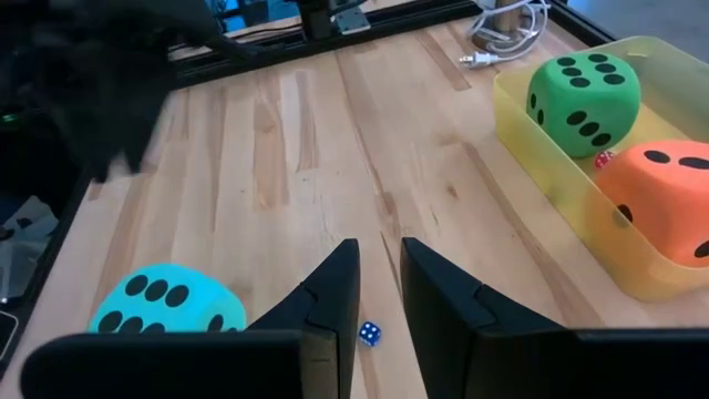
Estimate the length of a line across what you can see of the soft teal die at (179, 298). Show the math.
True size ≈ 9.1 cm
Endpoints: (106, 298), (236, 298)
Apparent size = 236 - 106 = 130 px
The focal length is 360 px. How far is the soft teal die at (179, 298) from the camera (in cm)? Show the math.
Distance from the camera = focal length * true size / apparent size = 360 * 9.1 / 130 = 25.2 cm
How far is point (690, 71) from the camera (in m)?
0.370
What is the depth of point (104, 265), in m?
0.385
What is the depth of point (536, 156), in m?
0.348
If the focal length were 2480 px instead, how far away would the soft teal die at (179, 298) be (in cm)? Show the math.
Distance from the camera = focal length * true size / apparent size = 2480 * 9.1 / 130 = 173.6 cm
